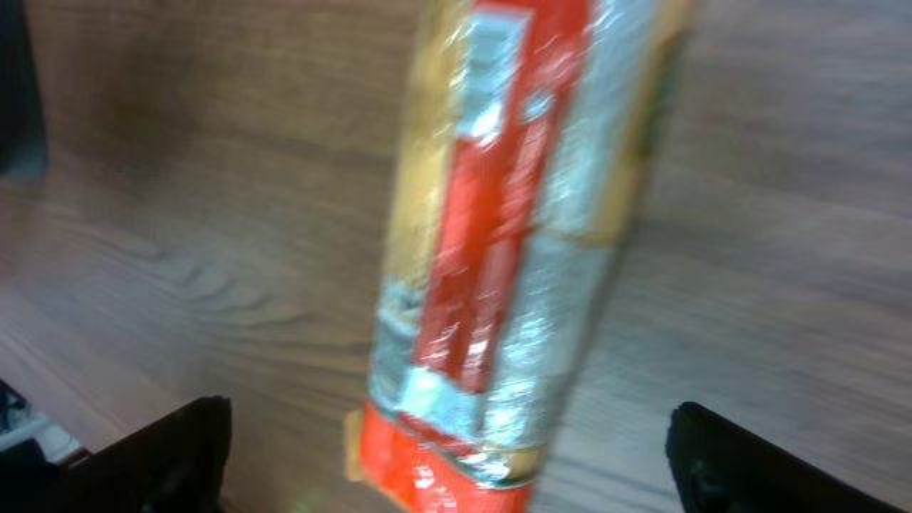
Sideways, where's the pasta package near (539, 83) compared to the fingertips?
Something like 2.3cm to the right.
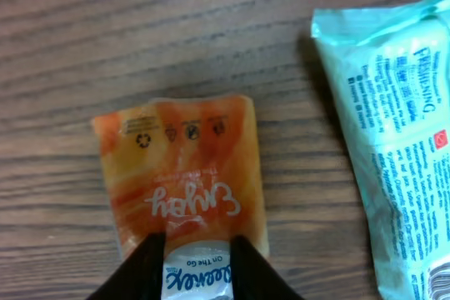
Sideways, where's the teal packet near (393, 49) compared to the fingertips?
Something like 5.7cm to the right.
